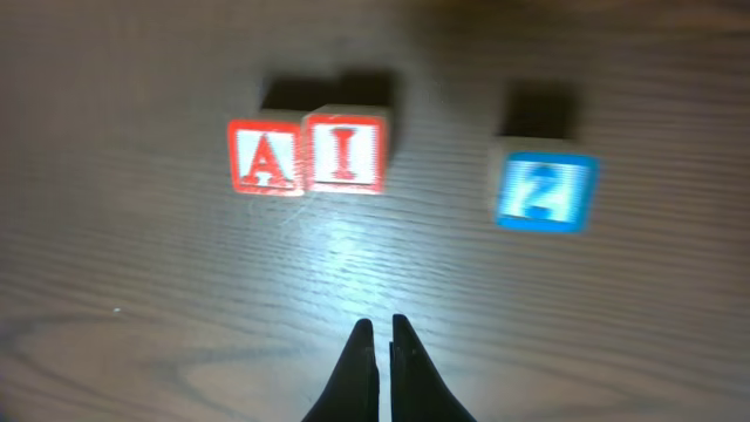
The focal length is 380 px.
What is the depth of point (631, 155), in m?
0.160
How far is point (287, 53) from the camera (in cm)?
16.1
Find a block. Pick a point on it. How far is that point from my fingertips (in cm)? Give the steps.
Where the fingertips would meet: at (370, 348), depth ≈ 9.5 cm
Block: at (345, 130), depth ≈ 14.0 cm
Forward = object depth - fingertip depth = 14.0 - 9.5 = 4.5 cm
Right of the fingertips ≈ -0.9 cm
Down from the fingertips ≈ -6.4 cm
Straight-line distance = √(forward² + right² + down²) = √(4.5² + (-0.9)² + (-6.4)²) = 7.9 cm
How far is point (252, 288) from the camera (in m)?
0.208
